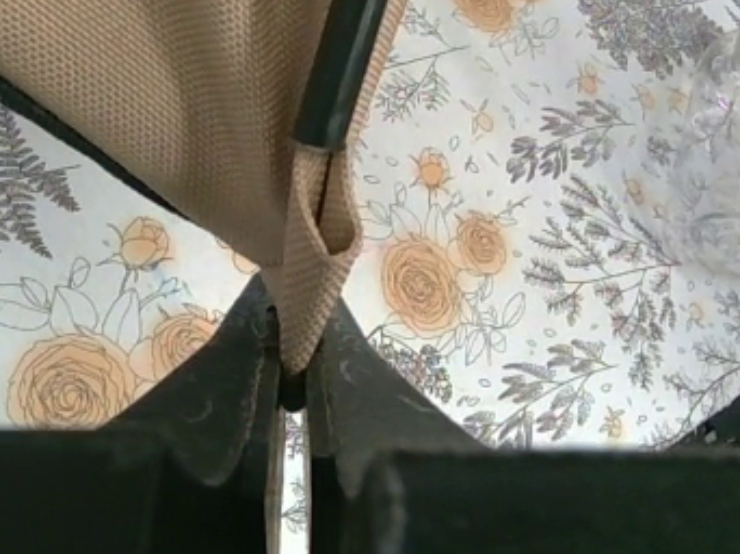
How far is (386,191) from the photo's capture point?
351 mm

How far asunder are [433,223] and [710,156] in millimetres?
223

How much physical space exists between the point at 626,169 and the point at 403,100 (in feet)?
0.47

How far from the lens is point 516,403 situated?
0.35 m

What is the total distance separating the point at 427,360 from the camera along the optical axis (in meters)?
0.34

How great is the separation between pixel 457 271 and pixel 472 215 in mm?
30

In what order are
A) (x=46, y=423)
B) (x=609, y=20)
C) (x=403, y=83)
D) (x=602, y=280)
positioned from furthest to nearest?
(x=609, y=20) > (x=602, y=280) > (x=403, y=83) > (x=46, y=423)

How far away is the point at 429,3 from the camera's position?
404 millimetres

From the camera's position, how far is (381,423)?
0.281ft

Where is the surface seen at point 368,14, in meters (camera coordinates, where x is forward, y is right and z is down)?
(0.092, 0.000, -0.029)

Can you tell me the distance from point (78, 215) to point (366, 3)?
0.20 metres

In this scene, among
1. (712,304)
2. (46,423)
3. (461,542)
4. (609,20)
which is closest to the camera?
(461,542)

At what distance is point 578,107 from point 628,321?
0.376ft

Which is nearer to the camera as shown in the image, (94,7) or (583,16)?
(94,7)

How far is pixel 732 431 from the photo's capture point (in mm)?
435

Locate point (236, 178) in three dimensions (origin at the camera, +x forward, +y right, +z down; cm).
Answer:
(11.2, -1.8, -1.3)

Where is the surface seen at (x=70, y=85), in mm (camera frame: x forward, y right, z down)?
(104, -39, -25)

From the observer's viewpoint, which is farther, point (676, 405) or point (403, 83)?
point (676, 405)

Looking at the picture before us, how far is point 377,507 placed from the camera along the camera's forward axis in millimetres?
34

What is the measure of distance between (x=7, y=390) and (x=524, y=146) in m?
0.26

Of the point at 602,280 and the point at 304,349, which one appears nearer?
the point at 304,349

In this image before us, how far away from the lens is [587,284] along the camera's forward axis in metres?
0.40

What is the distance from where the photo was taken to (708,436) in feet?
1.38
